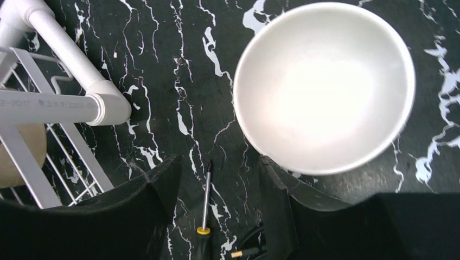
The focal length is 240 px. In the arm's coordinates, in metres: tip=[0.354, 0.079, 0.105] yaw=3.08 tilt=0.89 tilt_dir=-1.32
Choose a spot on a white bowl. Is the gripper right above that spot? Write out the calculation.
White bowl: pixel (325, 85)
Spot straight below the gripper: (253, 146)
Offset right in the image ≈ 0.065 m
Offset up in the image ≈ 0.053 m
Image right, in the arm's axes = (cos(yaw), sin(yaw)) = (cos(3.08), sin(3.08)) = (-0.998, 0.062)
Image up, in the arm's axes = (-sin(yaw), cos(yaw)) = (-0.062, -0.998)
Move = offset right × image right + offset up × image up = 0.065 × (-0.998, 0.062) + 0.053 × (-0.062, -0.998) = (-0.068, -0.049) m
Goal = tip + move = (0.354, 0.079) + (-0.068, -0.049) = (0.286, 0.030) m
Length of the move = √((-0.068)² + (-0.049)²) = 0.084 m
Lined up (within 0.02 m)? 0.084 ≥ 0.02, so no
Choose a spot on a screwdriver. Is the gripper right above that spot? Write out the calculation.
Screwdriver: pixel (203, 230)
Spot straight below the gripper: (253, 146)
Offset right in the image ≈ -0.052 m
Offset up in the image ≈ -0.090 m
Image right, in the arm's axes = (cos(yaw), sin(yaw)) = (cos(3.08), sin(3.08)) = (-0.998, 0.062)
Image up, in the arm's axes = (-sin(yaw), cos(yaw)) = (-0.062, -0.998)
Move = offset right × image right + offset up × image up = -0.052 × (-0.998, 0.062) + (-0.090) × (-0.062, -0.998) = (0.057, 0.087) m
Goal = tip + move = (0.354, 0.079) + (0.057, 0.087) = (0.411, 0.166) m
Length of the move = √(0.057² + 0.087²) = 0.104 m
Lined up (within 0.02 m)? 0.104 ≥ 0.02, so no
